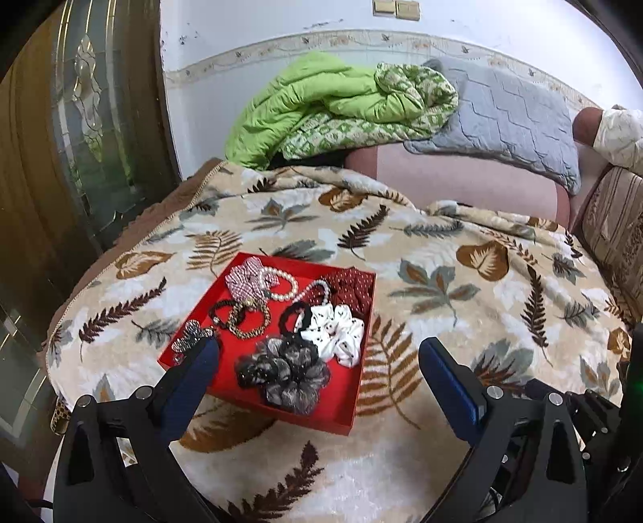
The z-distance from the camera to the spot at pixel column 224, row 314 is fourteen inches.
Taking the spot at pixel column 110, row 289 as the reference, the spot at pixel column 325, row 155 is farther away by twelve inches.
The spot at pixel column 120, row 276 lies at a distance from the spot at pixel column 341, row 465 of about twenty-one inches.
The estimated depth of the spot at pixel column 120, row 276 from the camera is sixteen inches.
From where the picture was taken, the spot at pixel column 504, row 213 is about twenty-two inches away.
Measured in 3D, the distance from the spot at pixel column 518, row 184 to the spot at pixel column 110, row 289 is forty-two inches.
